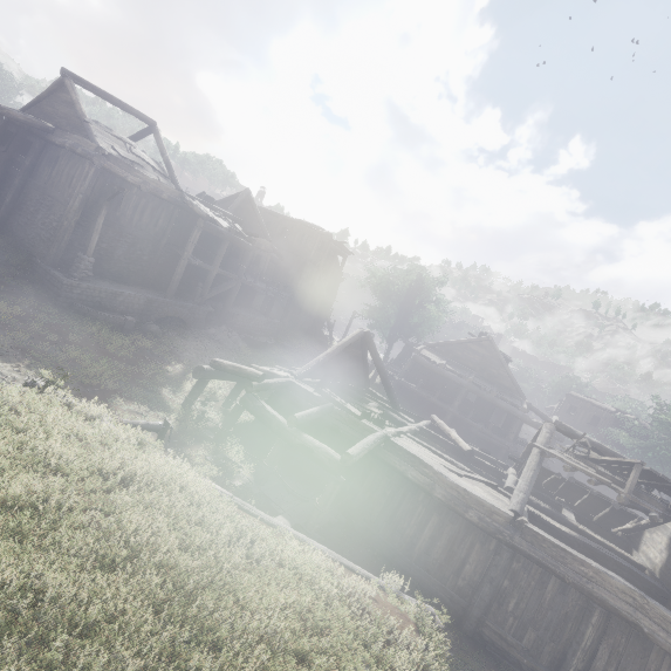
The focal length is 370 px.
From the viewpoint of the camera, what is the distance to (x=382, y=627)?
5.21 meters

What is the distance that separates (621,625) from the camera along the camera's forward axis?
9.93m

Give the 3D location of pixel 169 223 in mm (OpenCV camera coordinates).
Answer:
(-9704, -6548, 21458)

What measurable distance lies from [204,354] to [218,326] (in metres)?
4.20

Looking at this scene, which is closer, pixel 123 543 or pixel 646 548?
pixel 123 543

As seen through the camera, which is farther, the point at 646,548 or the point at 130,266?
the point at 130,266

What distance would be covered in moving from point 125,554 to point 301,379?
12.3 meters

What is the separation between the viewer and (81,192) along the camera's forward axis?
55.4 ft

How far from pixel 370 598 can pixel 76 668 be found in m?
4.17

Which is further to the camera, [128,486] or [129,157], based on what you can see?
[129,157]

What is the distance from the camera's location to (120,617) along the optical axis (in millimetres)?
3378

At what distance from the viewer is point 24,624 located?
2992 mm

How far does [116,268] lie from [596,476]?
23.2 meters

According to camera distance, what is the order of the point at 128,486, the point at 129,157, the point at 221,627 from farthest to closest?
the point at 129,157, the point at 128,486, the point at 221,627

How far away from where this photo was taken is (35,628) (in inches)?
118

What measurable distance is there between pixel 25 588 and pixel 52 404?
3.53 meters

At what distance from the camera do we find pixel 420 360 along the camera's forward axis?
29.7 m

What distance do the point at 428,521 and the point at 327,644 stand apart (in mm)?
8866

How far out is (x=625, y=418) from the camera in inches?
1131

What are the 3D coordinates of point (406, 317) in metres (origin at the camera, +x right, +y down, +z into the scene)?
(7.87, -1.97, 41.81)

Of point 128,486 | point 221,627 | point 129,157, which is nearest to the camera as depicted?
point 221,627

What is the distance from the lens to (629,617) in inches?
387

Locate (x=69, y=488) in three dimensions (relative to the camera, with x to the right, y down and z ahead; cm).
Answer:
(-303, 175, 421)
